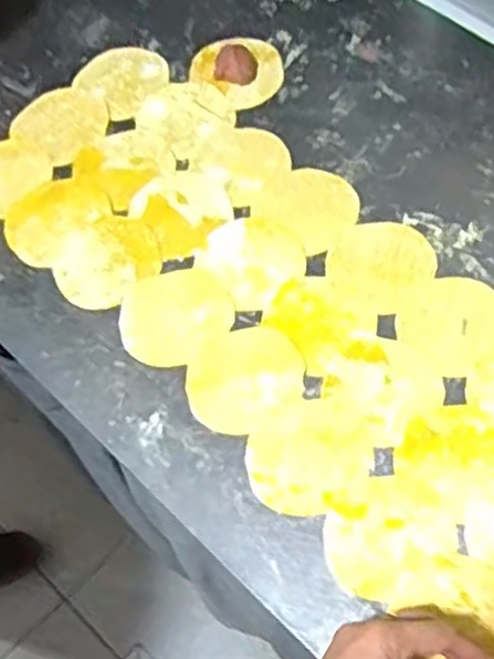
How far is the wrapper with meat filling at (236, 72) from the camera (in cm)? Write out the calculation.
Edge pixels: (188, 74), (283, 74)
Actual size ≈ 8.4 cm
Size in pixels = 283 − 188 = 95 px
Focal length ≈ 810 px
Depth = focal length × actual size ÷ size in pixels = 810 × 8.4 ÷ 95 = 71.6 cm
